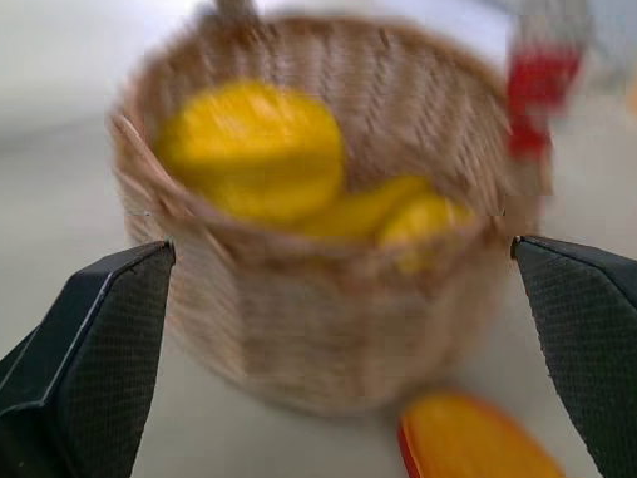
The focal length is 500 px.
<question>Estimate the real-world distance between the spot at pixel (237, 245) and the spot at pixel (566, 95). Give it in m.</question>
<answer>0.103m.</answer>
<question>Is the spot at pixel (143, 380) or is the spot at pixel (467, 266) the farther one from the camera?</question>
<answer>The spot at pixel (467, 266).</answer>
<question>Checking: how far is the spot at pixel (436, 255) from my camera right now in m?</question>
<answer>0.155m.</answer>
